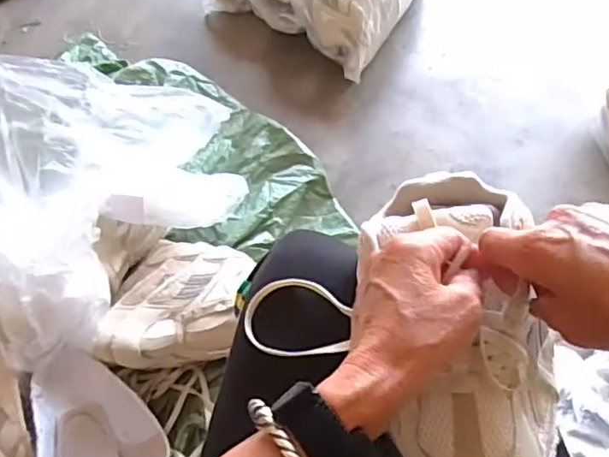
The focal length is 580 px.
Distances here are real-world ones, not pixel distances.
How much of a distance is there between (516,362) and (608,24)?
1041 mm

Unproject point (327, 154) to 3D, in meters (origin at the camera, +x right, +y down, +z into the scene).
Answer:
(0.041, -0.131, 1.031)

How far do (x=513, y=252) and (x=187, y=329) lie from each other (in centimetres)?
56.5

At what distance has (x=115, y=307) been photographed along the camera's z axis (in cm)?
77.5

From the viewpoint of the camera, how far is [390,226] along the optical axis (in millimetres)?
393

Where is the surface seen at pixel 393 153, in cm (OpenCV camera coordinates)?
(15.9, -13.3, 102.9)

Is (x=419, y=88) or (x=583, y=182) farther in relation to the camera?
(x=419, y=88)

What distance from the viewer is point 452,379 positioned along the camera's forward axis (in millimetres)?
360

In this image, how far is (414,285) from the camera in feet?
0.954

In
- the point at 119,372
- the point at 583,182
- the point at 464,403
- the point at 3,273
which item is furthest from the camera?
the point at 583,182

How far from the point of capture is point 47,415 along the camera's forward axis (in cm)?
75.3

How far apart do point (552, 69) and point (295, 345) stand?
906 mm

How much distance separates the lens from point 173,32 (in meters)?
1.265

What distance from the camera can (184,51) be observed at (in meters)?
1.226

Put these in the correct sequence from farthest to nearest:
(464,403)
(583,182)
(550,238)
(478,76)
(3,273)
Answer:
1. (478,76)
2. (583,182)
3. (3,273)
4. (464,403)
5. (550,238)

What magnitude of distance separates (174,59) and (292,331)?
0.944 meters

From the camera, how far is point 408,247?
1.009ft

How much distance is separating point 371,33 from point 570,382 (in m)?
0.677

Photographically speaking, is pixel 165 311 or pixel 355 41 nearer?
pixel 165 311

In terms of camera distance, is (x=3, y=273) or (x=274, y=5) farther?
(x=274, y=5)

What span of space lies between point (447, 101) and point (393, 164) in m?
0.182

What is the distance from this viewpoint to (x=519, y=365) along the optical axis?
360 mm

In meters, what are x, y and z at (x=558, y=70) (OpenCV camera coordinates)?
(0.477, -0.297, 1.070)
